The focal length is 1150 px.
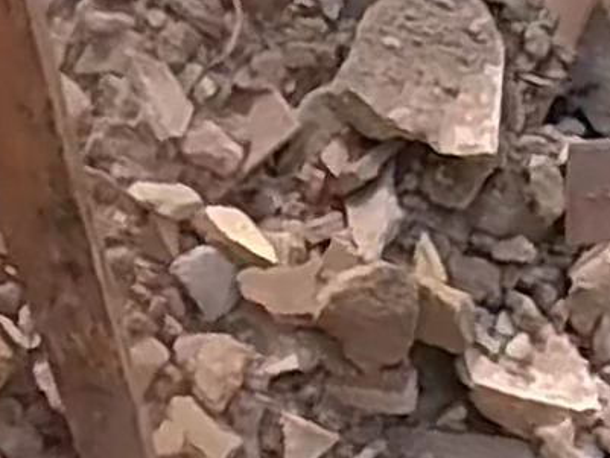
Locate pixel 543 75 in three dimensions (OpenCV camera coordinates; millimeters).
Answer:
(265, -171, 1250)

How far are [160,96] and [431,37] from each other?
29.4 cm

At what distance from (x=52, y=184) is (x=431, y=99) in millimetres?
528

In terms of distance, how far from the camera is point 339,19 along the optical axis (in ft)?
4.15

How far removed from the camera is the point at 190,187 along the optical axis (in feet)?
3.98

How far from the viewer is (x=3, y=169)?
27.83 inches

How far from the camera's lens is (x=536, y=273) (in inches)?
48.32

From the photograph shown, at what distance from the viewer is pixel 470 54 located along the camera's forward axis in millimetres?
1165

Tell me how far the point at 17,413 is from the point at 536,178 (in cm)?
57.8

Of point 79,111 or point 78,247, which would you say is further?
point 79,111

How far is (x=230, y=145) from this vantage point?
1226 mm

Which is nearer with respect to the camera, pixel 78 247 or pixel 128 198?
pixel 78 247

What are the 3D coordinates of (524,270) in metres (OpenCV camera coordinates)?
(0.232, 0.044, 1.201)

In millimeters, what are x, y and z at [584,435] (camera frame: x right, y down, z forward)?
(293, 217, 1189)

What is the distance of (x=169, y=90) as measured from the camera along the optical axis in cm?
123.9

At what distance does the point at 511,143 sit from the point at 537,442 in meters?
0.32

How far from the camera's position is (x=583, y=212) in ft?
4.03

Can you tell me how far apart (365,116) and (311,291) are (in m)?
0.19

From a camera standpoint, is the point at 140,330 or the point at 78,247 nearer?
the point at 78,247

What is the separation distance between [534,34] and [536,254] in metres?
0.25

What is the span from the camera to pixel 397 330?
113.5 centimetres
